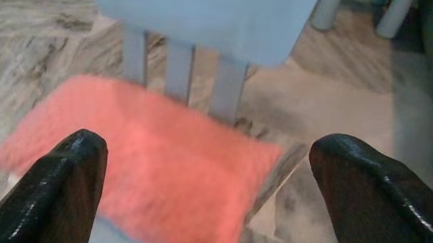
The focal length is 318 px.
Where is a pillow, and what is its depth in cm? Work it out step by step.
Pixel: (145, 150)
Edge pixels: (111, 220), (180, 105)
Size in pixels = sqrt((180 - 111)**2 + (220 - 105)**2) = 134 px
Physical size ~ 20.3 cm
Distance = focal length * physical size / size in pixels = 318 * 20.3 / 134 = 48.2 cm
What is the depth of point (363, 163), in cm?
7.8
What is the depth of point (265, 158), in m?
0.468
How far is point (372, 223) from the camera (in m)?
0.073
